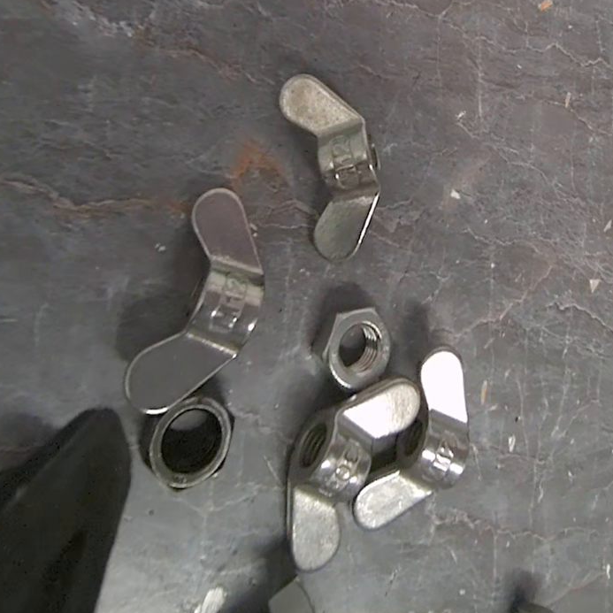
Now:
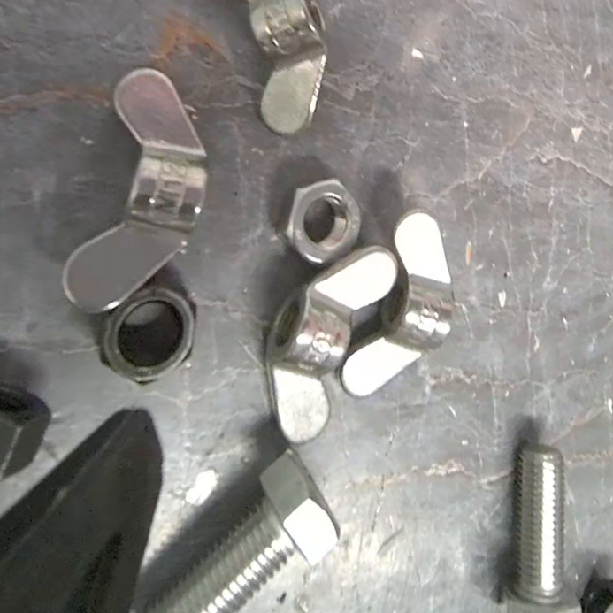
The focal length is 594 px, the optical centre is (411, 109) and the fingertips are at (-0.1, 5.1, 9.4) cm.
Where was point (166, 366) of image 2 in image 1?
[200, 475]
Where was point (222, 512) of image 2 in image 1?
out of view
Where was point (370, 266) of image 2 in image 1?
[394, 397]
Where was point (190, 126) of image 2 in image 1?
[252, 244]
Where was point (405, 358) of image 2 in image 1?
[415, 494]
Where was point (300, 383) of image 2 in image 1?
[316, 508]
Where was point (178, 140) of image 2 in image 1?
[241, 257]
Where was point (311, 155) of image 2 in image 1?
[352, 281]
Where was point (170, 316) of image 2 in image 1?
[210, 425]
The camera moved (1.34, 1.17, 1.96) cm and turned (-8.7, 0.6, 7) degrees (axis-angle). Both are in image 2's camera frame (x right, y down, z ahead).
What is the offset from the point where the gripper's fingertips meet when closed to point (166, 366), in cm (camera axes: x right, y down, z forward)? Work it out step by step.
Same point in image 1: (200, 475)
Lens distortion: small
Without the rotation = (200, 475) rotated by (8.7, -0.6, -7) degrees = (247, 382)
Shift in x = 247 - 166 = 81 px
Pixels from centre = 247 - 411 = -164 px
Depth = (focal length × move right - pixels from centre × move ahead) / shift = (594 × 1.34 - (-164) × 1.96) / 81 = (795.96 - (-321.44)) / 81 = 1117.4 / 81 = 13.8 cm
Right of the camera ≈ -5.7 cm
Down from the camera ≈ 5.6 cm
Offset = (right, down, depth) - fingertips = (-5.7, 5.6, 13.8) - (-0.1, 5.1, 9.4) = (-5.6, 0.5, 4.4) cm
Between the fingers? no
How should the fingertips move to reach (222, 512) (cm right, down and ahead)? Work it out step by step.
Same point in image 1: out of view, so can't triangulate
Depth ≈ 15.9 cm
Right of the camera ≈ -5.1 cm
Down from the camera ≈ 10.1 cm
Offset = (right, down, depth) - fingertips = (-5.1, 10.1, 15.9) - (-0.1, 5.1, 9.4) = (-5.0, 5.0, 6.5) cm
Between the fingers? no
